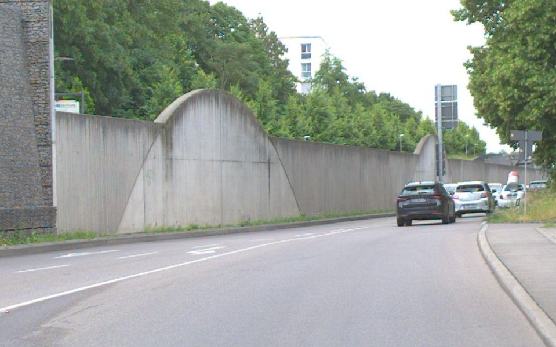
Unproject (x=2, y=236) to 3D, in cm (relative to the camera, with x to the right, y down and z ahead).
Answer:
(-616, 139, 4431)

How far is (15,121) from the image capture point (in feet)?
153

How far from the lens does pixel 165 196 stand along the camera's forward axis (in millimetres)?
58304

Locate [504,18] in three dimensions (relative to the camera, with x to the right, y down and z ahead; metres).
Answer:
(8.15, -5.54, 71.69)

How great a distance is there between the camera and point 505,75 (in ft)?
230

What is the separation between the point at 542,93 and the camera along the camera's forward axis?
68.2 metres

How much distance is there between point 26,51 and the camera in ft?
158

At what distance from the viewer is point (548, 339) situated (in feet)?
58.5

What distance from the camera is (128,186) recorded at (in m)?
54.5

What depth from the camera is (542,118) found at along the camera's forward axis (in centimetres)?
6813

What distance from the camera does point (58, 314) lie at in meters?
21.6

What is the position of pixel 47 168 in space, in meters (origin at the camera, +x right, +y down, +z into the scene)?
(-5.65, -0.12, 48.64)
